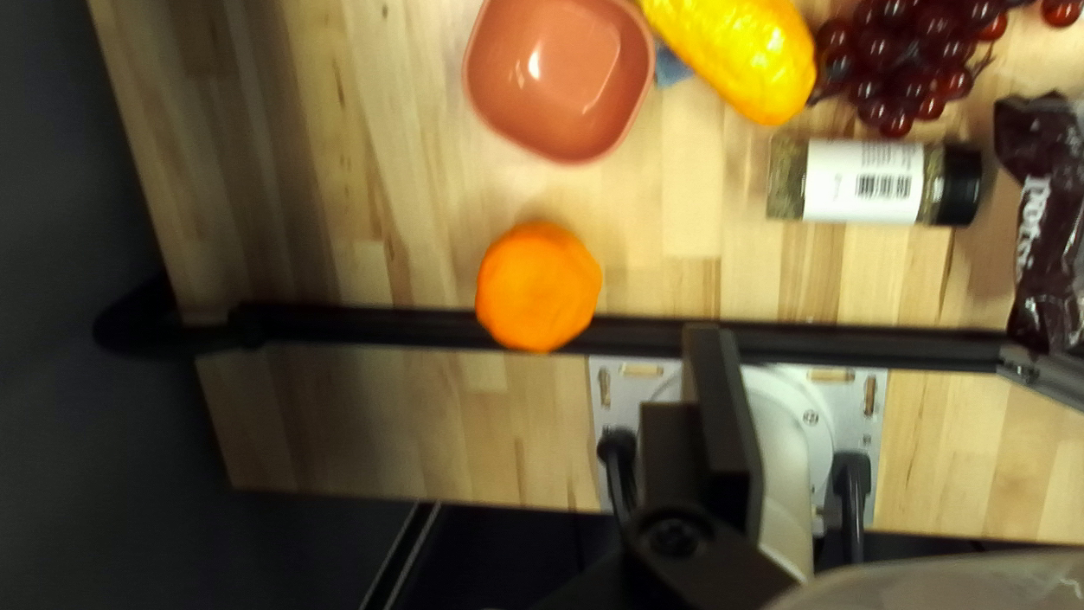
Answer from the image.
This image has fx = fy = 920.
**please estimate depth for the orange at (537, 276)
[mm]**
510 mm

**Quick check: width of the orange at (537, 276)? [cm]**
6.9 cm

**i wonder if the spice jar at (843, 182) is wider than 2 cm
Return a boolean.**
True

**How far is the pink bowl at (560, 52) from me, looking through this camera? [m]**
0.490 m

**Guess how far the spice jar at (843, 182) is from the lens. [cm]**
46.6 cm

